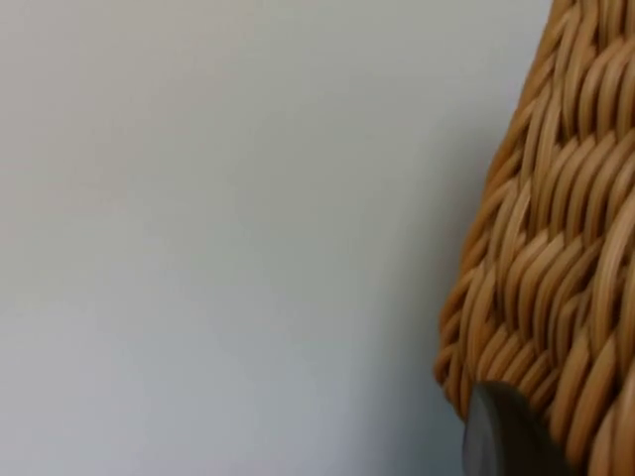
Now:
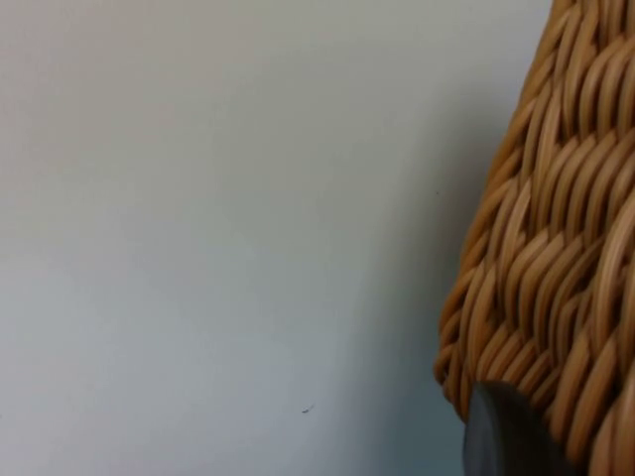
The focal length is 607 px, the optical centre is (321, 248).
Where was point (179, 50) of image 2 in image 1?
[196, 290]
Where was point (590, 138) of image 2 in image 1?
moved
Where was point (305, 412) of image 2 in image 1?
out of view
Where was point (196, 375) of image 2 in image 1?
out of view
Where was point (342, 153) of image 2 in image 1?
[351, 350]
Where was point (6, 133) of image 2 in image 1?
[39, 393]
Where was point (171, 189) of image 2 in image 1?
[188, 415]
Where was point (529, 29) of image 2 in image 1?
hidden
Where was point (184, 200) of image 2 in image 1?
[200, 422]
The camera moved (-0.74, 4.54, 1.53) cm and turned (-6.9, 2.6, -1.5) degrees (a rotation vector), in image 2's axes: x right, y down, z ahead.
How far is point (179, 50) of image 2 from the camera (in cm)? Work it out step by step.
Same point in image 1: (196, 290)
Lens distortion: small
Without the rotation = (196, 290) rotated by (6.9, -2.6, 1.5) degrees = (167, 213)
Disparity in y = 213 − 50 = 163 px
Pixels from centre = 213 − 248 = -35 px
Depth = (focal length × move down − pixels from centre × move ahead) / disparity = (607 × 4.54 − (-35) × 1.53) / 163 = (2755.78 − (-53.55)) / 163 = 2809.33 / 163 = 17.2 cm
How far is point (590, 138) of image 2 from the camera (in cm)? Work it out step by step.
Same point in image 1: it moved, so can't triangulate
Depth ≈ 13.1 cm
